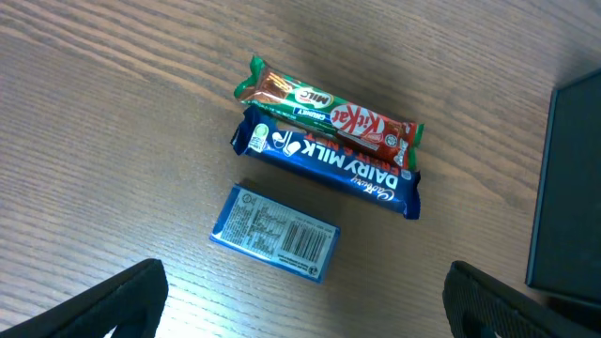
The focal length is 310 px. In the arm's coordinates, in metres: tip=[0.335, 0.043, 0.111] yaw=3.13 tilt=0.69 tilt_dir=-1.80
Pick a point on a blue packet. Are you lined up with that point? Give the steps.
Blue packet: at (261, 228)
Spot straight below the gripper: (273, 256)
Offset right in the image ≈ -0.007 m
Offset up in the image ≈ 0.017 m
Image right, in the arm's axes = (cos(yaw), sin(yaw)) = (cos(3.13), sin(3.13)) = (-1.000, 0.012)
Image up, in the arm's axes = (-sin(yaw), cos(yaw)) = (-0.012, -1.000)
Move = offset right × image right + offset up × image up = -0.007 × (-1.000, 0.012) + 0.017 × (-0.012, -1.000) = (0.007, -0.017) m
Target = tip + move = (0.335, 0.043) + (0.007, -0.017) = (0.342, 0.026) m
Distance to move = √(0.007² + (-0.017)²) = 0.018 m
Lined up (within 0.02 m)? 0.018 < 0.02, so yes
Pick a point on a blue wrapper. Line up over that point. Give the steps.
Blue wrapper: at (272, 141)
Spot straight below the gripper: (273, 256)
Offset right in the image ≈ -0.002 m
Offset up in the image ≈ 0.077 m
Image right, in the arm's axes = (cos(yaw), sin(yaw)) = (cos(3.13), sin(3.13)) = (-1.000, 0.012)
Image up, in the arm's axes = (-sin(yaw), cos(yaw)) = (-0.012, -1.000)
Move = offset right × image right + offset up × image up = -0.002 × (-1.000, 0.012) + 0.077 × (-0.012, -1.000) = (0.001, -0.077) m
Target = tip + move = (0.335, 0.043) + (0.001, -0.077) = (0.336, -0.034) m
Distance to move = √(0.001² + (-0.077)²) = 0.077 m
Lined up to begin with (within 0.02 m)? 0.077 ≥ 0.02, so no
